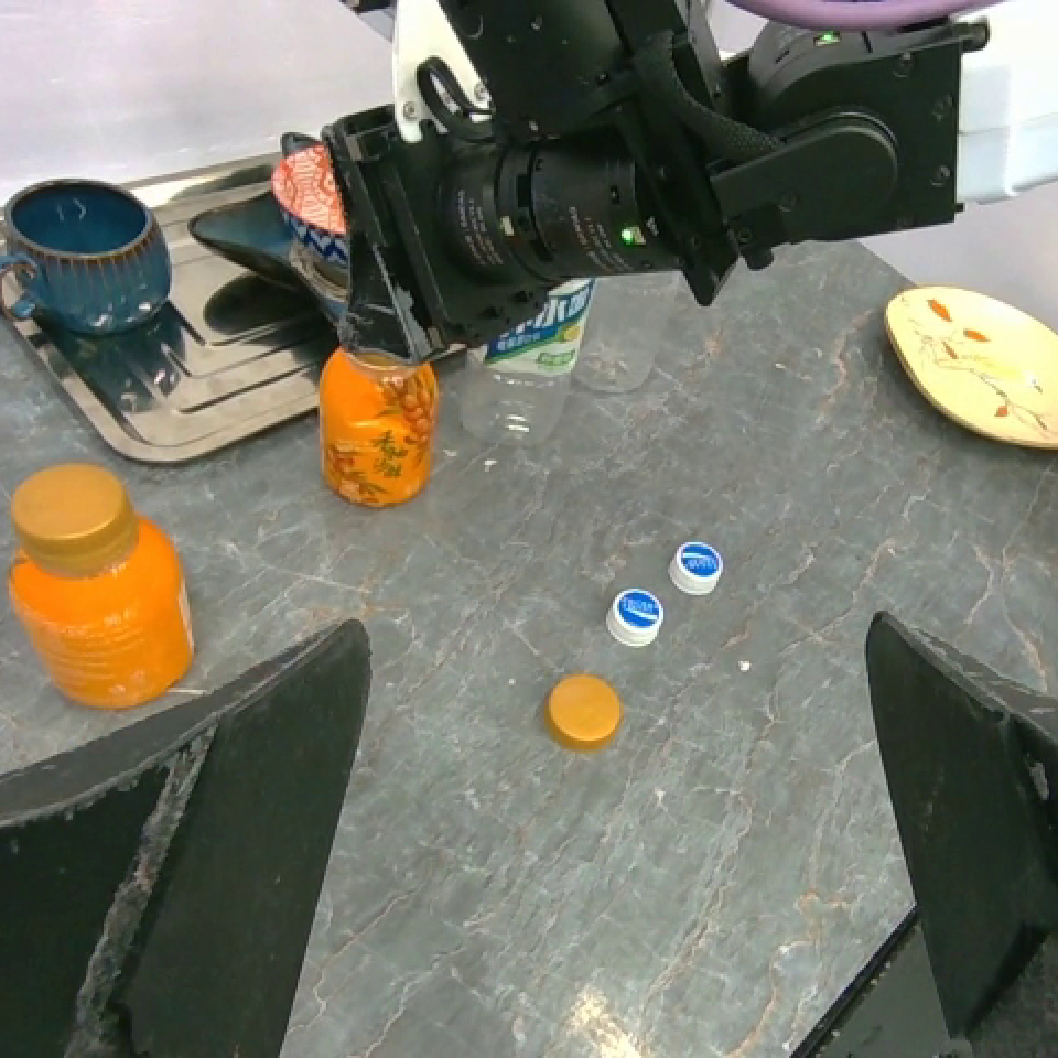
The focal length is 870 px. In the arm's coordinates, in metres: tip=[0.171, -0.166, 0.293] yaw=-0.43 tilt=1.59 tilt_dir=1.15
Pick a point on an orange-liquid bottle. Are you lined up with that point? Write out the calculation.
Orange-liquid bottle: at (98, 574)
Spot straight below the gripper: (463, 1006)
Gap right in the image: about -0.168 m
Gap up in the image: about 0.123 m
Image right, in the arm's axes = (cos(yaw), sin(yaw)) = (cos(-0.43), sin(-0.43)) = (0.909, -0.417)
Image up, in the arm's axes = (-sin(yaw), cos(yaw)) = (0.417, 0.909)
Move = gap right * image right + gap up * image up = -0.168 * (0.909, -0.417) + 0.123 * (0.417, 0.909) = (-0.101, 0.182) m
Goal = tip + move = (0.171, -0.166) + (-0.101, 0.182) = (0.070, 0.016) m
Length of the move = sqrt((-0.101)^2 + 0.182^2) = 0.208 m
Lined up (within 0.02 m)? 0.208 >= 0.02, so no
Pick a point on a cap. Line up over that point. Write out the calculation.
Cap: at (73, 516)
Spot straight below the gripper: (463, 1006)
Gap right in the image: about -0.175 m
Gap up in the image: about 0.132 m
Image right, in the arm's axes = (cos(yaw), sin(yaw)) = (cos(-0.43), sin(-0.43)) = (0.909, -0.417)
Image up, in the arm's axes = (-sin(yaw), cos(yaw)) = (0.417, 0.909)
Move = gap right * image right + gap up * image up = -0.175 * (0.909, -0.417) + 0.132 * (0.417, 0.909) = (-0.104, 0.193) m
Goal = tip + move = (0.171, -0.166) + (-0.104, 0.193) = (0.067, 0.027) m
Length of the move = sqrt((-0.104)^2 + 0.193^2) = 0.219 m
Lined up before the move (within 0.02 m)? 0.219 >= 0.02, so no
